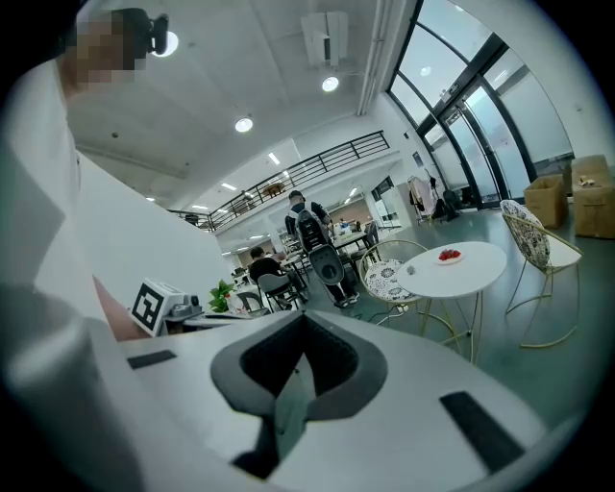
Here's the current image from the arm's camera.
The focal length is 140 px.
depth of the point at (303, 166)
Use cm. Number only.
485

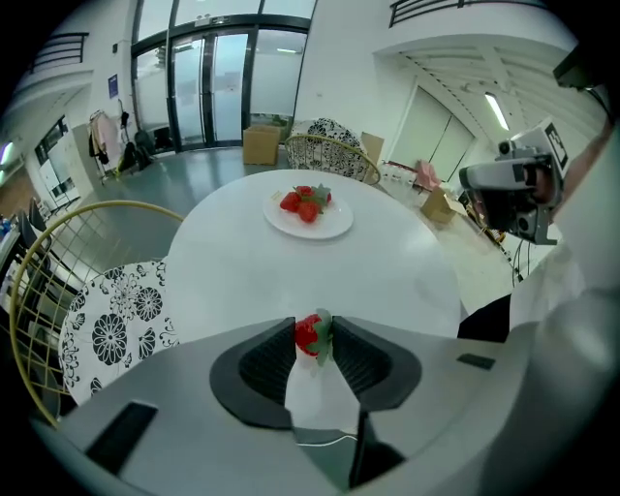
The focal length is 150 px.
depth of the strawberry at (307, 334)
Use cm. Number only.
9

